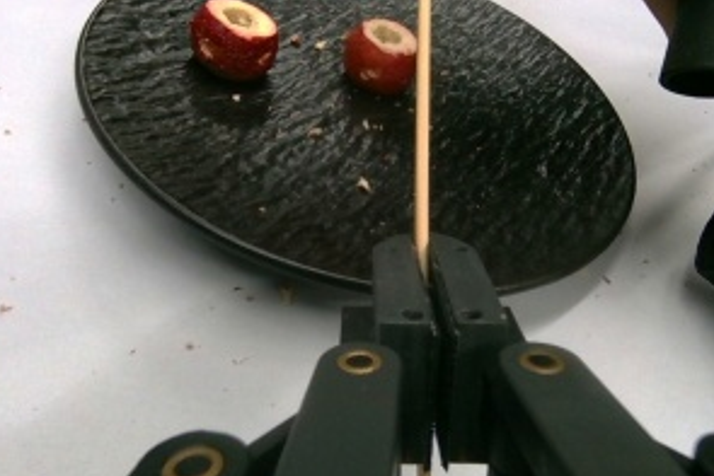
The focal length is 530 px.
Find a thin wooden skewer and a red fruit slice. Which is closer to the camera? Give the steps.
Thin wooden skewer: pixel (424, 245), depth ≈ 10.4 cm
Red fruit slice: pixel (235, 37), depth ≈ 18.2 cm
Comparison: 10.4 < 18.2
Closer: thin wooden skewer
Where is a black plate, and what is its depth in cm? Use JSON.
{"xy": [206, 138], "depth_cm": 16.9}
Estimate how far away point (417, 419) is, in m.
0.080
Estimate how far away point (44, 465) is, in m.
0.113
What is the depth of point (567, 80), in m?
0.238
